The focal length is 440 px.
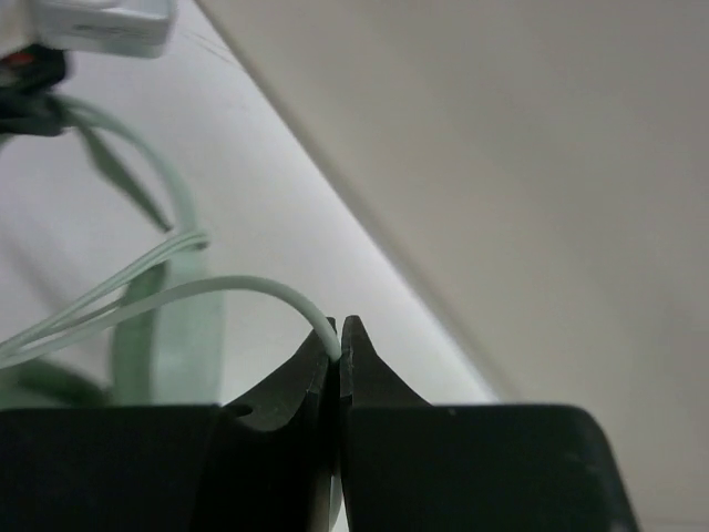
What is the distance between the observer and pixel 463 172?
0.522 metres

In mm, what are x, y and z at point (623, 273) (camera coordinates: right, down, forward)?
(285, 4, 464)

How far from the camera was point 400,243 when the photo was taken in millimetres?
644

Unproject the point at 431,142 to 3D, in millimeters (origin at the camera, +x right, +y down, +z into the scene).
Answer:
(90, -153, 528)

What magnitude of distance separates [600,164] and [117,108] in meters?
0.557

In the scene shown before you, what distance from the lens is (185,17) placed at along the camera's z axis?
0.649 meters

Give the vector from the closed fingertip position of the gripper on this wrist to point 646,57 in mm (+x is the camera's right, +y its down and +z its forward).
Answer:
(248, -197, 214)

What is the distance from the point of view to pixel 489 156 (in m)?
0.493

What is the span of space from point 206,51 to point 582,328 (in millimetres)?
645

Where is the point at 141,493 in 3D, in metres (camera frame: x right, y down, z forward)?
(-0.015, 0.015, 0.030)

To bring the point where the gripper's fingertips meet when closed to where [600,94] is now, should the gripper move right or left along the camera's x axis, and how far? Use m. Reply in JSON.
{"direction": "right", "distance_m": 0.229}

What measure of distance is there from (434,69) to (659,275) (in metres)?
0.321

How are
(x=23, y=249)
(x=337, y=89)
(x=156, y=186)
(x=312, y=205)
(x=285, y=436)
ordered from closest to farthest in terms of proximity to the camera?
1. (x=285, y=436)
2. (x=23, y=249)
3. (x=156, y=186)
4. (x=337, y=89)
5. (x=312, y=205)

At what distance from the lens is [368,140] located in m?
0.585

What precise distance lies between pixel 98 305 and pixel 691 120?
0.577 m

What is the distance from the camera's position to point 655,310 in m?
0.463

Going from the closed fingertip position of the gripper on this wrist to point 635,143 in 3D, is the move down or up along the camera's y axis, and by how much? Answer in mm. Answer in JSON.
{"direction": "up", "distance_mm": 135}

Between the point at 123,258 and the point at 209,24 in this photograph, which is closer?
the point at 123,258

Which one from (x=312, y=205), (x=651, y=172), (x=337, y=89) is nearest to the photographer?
(x=651, y=172)

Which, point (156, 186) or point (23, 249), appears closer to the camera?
point (23, 249)

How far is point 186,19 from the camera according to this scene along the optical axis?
648 millimetres

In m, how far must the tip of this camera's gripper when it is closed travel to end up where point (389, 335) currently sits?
0.470

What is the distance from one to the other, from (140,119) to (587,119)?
0.514m

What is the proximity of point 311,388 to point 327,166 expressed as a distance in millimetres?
598

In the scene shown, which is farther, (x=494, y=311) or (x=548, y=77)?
(x=494, y=311)

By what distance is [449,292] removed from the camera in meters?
0.633

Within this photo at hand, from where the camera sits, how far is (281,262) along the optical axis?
571mm
